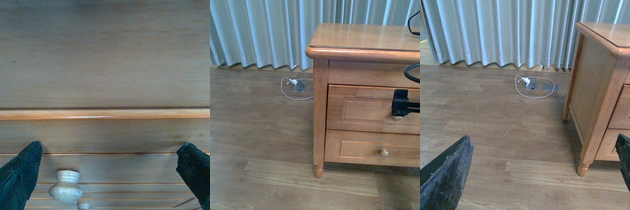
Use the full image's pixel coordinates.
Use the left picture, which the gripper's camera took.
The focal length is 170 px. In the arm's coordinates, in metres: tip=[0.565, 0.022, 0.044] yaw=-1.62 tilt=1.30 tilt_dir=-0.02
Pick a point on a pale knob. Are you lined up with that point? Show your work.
Pale knob: pixel (66, 185)
Spot straight below the gripper: (106, 146)
Error right in the image ~ -0.030 m
Error up in the image ~ -0.007 m
Image right, in the arm's axes = (cos(yaw), sin(yaw)) = (cos(-1.62), sin(-1.62)) = (-0.049, -0.999)
Image up, in the arm's axes = (-sin(yaw), cos(yaw)) = (0.999, -0.049)
Move = error right * image right + error up * image up = -0.030 * (-0.049, -0.999) + (-0.007) * (0.999, -0.049) = (-0.006, 0.030) m
Goal = tip + move = (0.565, 0.022) + (-0.006, 0.030) = (0.559, 0.052) m
Length of the move = sqrt((-0.006)**2 + 0.030**2) = 0.031 m
Lined up (within 0.02 m)? 0.031 >= 0.02, so no
